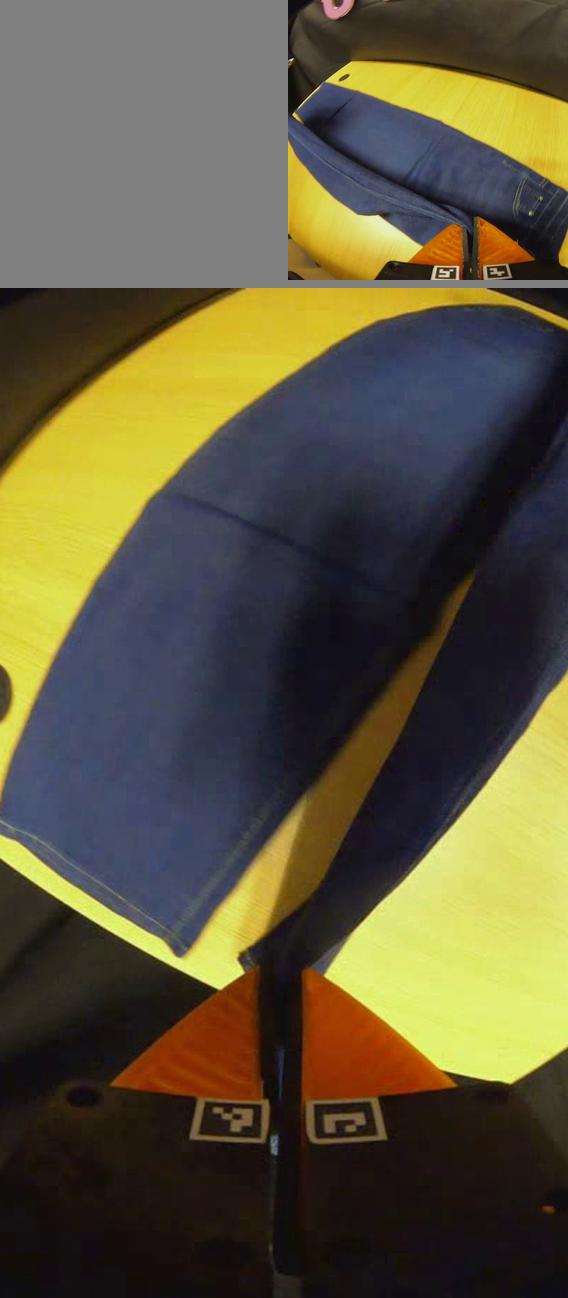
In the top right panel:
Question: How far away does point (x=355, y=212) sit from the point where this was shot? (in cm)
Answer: Roughly 25.1 cm from the viewpoint.

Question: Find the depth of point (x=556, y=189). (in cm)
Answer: Close to 20.7 cm.

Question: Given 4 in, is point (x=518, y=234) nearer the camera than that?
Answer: Nope.

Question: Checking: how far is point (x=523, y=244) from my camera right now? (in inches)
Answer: 6.6 in.

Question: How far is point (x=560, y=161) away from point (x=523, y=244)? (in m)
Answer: That's roughly 0.198 m.

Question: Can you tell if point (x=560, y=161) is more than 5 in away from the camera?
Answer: Yep.

